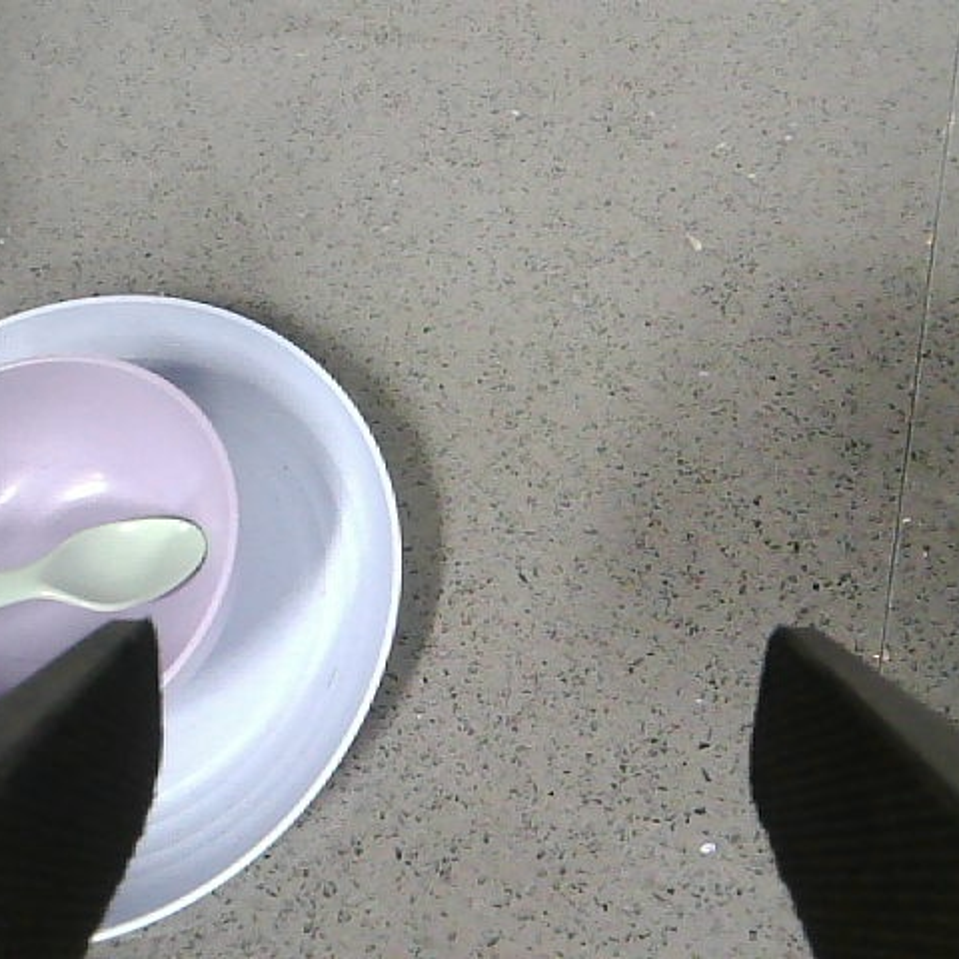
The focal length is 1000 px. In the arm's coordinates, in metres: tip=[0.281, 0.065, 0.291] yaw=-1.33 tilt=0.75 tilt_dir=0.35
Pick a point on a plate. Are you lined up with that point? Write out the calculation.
Plate: at (264, 718)
Where the gripper would land, going straight down: (521, 780)
Error right in the image ≈ -0.084 m
Error up in the image ≈ 0.019 m
Image right, in the arm's axes = (cos(yaw), sin(yaw)) = (cos(-1.33), sin(-1.33)) = (0.238, -0.971)
Image up, in the arm's axes = (-sin(yaw), cos(yaw)) = (0.971, 0.238)
Move = error right × image right + error up × image up = -0.084 × (0.238, -0.971) + 0.019 × (0.971, 0.238) = (-0.002, 0.086) m
Target = tip + move = (0.281, 0.065) + (-0.002, 0.086) = (0.279, 0.151) m
Length of the move = √((-0.002)² + 0.086²) = 0.086 m
Lined up (within 0.02 m)? 0.086 ≥ 0.02, so no
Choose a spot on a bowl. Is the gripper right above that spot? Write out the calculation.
Bowl: at (48, 448)
Where the gripper would land, going straight down: (521, 780)
Error right in the image ≈ -0.167 m
Error up in the image ≈ 0.111 m
Image right, in the arm's axes = (cos(yaw), sin(yaw)) = (cos(-1.33), sin(-1.33)) = (0.238, -0.971)
Image up, in the arm's axes = (-sin(yaw), cos(yaw)) = (0.971, 0.238)
Move = error right × image right + error up × image up = -0.167 × (0.238, -0.971) + 0.111 × (0.971, 0.238) = (0.068, 0.189) m
Target = tip + move = (0.281, 0.065) + (0.068, 0.189) = (0.349, 0.254) m
Length of the move = √(0.068² + 0.189²) = 0.201 m
Lined up (within 0.02 m)? 0.201 ≥ 0.02, so no
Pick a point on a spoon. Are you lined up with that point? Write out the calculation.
Spoon: at (110, 568)
Where the gripper would land, going straight down: (521, 780)
Error right in the image ≈ -0.137 m
Error up in the image ≈ 0.067 m
Image right, in the arm's axes = (cos(yaw), sin(yaw)) = (cos(-1.33), sin(-1.33)) = (0.238, -0.971)
Image up, in the arm's axes = (-sin(yaw), cos(yaw)) = (0.971, 0.238)
Move = error right × image right + error up × image up = -0.137 × (0.238, -0.971) + 0.067 × (0.971, 0.238) = (0.032, 0.149) m
Target = tip + move = (0.281, 0.065) + (0.032, 0.149) = (0.313, 0.214) m
Length of the move = √(0.032² + 0.149²) = 0.152 m
Lined up (within 0.02 m)? 0.152 ≥ 0.02, so no
